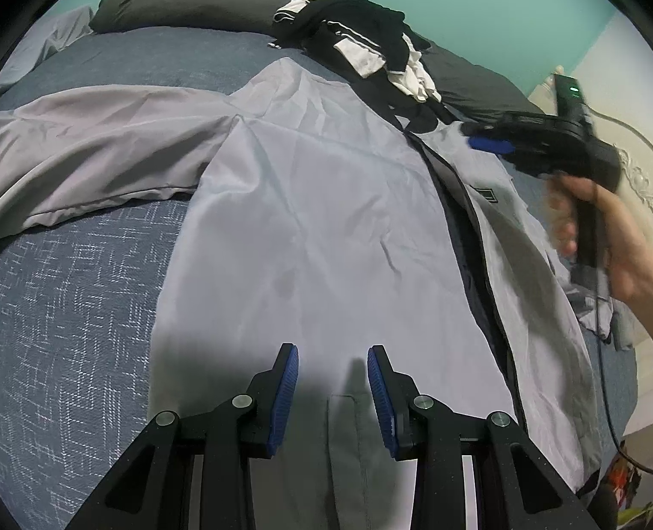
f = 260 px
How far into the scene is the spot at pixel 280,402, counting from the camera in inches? 3.1 in or so.
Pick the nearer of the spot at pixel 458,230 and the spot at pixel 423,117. That's the spot at pixel 458,230.
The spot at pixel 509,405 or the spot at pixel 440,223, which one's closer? It's the spot at pixel 509,405.
